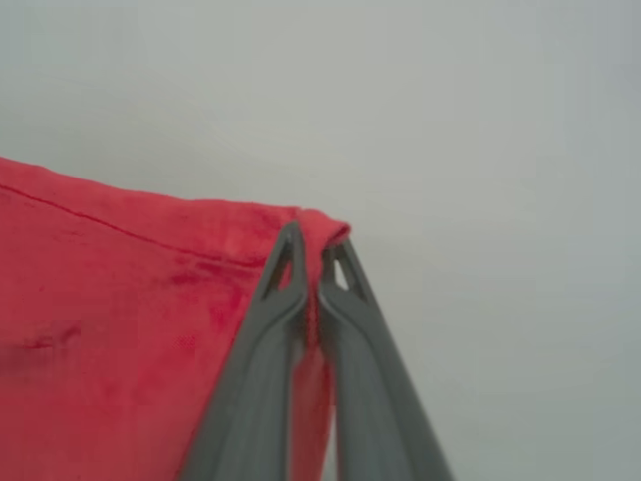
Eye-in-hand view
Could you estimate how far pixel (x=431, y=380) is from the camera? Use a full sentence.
The depth of pixel (x=431, y=380) is 477 millimetres.
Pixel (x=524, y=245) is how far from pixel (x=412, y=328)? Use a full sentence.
Measured in 3D, the distance from pixel (x=412, y=328) to pixel (x=524, y=245) is 141 millimetres.
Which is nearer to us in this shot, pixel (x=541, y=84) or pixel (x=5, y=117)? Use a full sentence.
Between pixel (x=541, y=84) and pixel (x=5, y=117), the one more in the foreground is pixel (x=541, y=84).
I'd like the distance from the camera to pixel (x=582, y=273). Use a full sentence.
Relative to the camera, pixel (x=582, y=273) sits at a depth of 374 millimetres.
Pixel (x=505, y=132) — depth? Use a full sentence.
In camera coordinates, pixel (x=505, y=132) has a depth of 351 millimetres.
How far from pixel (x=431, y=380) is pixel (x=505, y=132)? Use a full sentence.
The distance from pixel (x=505, y=132) to pixel (x=431, y=380) is 271 millimetres.
